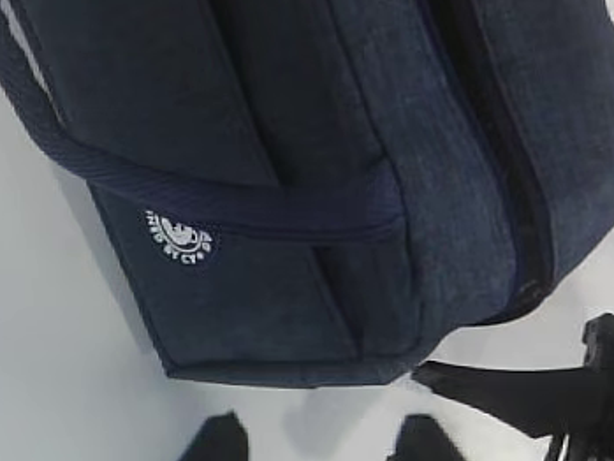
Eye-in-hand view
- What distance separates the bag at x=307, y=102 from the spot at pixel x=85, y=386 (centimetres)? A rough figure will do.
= 19
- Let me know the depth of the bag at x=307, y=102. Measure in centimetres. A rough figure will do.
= 24
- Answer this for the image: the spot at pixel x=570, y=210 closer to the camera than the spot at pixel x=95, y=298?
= Yes
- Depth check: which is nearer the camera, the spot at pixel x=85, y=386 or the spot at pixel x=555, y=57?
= spot at pixel x=555, y=57
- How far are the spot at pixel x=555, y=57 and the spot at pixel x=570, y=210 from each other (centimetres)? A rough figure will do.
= 5
